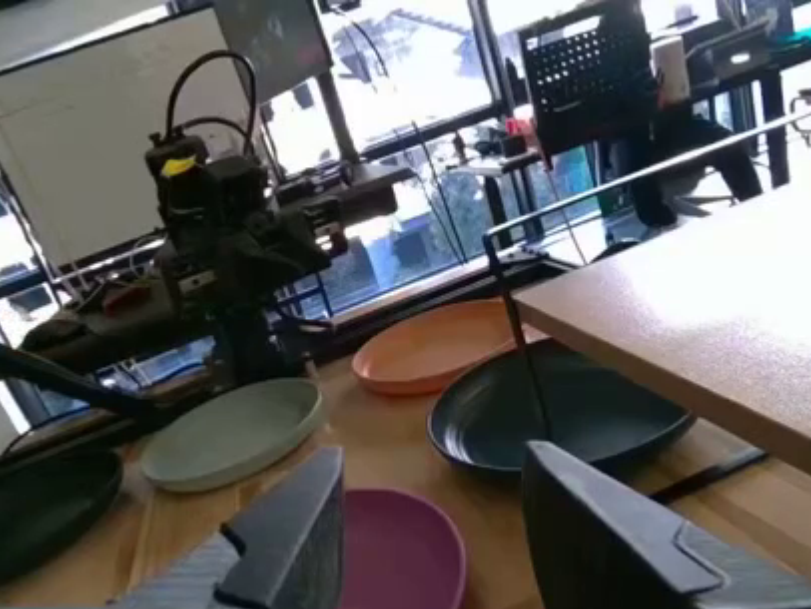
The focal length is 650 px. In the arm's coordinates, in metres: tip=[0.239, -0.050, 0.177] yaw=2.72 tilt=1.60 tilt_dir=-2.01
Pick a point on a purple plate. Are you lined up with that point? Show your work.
Purple plate: at (404, 546)
Going straight down, the gripper lands: below the picture
Gap right in the picture ≈ -0.048 m
Gap up in the picture ≈ 0.241 m
Picture right, in the arm's axes = (cos(yaw), sin(yaw)) = (cos(2.72), sin(2.72)) = (-0.912, 0.409)
Picture up, in the arm's axes = (-sin(yaw), cos(yaw)) = (-0.409, -0.912)
Move = gap right × picture right + gap up × picture up = -0.048 × (-0.912, 0.409) + 0.241 × (-0.409, -0.912) = (-0.055, -0.239) m
New position = tip + move = (0.239, -0.050) + (-0.055, -0.239) = (0.184, -0.289) m
Length of the move = √((-0.055)² + (-0.239)²) = 0.245 m
Lined up (within 0.02 m)? 0.245 ≥ 0.02, so no
